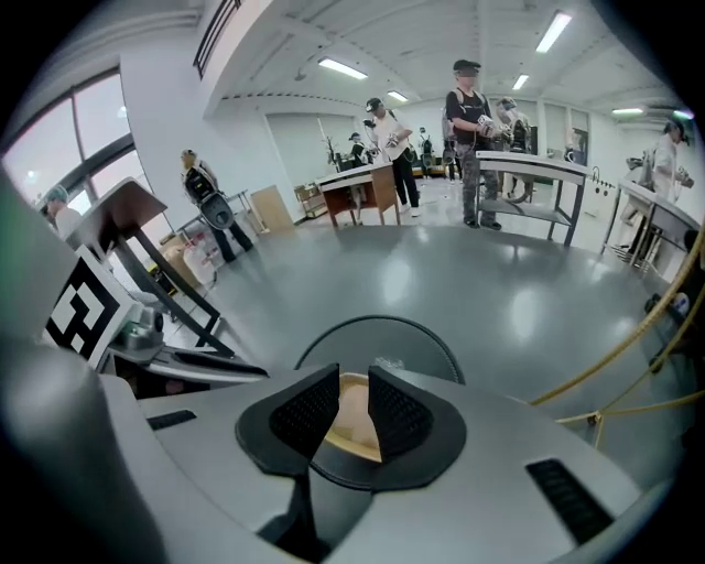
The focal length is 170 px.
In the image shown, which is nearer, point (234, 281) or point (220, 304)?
point (220, 304)

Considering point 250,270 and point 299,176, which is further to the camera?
point 299,176

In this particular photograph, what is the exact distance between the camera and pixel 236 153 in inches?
85.25

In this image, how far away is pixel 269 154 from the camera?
268.9 cm

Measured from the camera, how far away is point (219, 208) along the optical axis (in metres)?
1.481

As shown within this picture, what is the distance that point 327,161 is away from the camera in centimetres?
388.0

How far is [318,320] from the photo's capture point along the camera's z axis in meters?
0.697

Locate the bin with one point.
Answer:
(380, 336)

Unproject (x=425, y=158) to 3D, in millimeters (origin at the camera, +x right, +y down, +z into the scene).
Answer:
(2318, -4098, 4318)

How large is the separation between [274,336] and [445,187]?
14.332ft

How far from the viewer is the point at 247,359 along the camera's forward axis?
62.8cm

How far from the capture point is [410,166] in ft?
5.811

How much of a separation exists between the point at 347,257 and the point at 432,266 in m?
0.517

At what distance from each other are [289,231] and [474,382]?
228.7cm

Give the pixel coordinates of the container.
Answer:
(356,429)

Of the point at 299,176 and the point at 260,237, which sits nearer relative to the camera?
the point at 260,237

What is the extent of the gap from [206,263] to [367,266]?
1.876 m

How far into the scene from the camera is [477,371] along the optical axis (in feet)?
1.212

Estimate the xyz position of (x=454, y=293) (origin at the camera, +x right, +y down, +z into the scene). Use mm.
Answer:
(398, 25, 600)
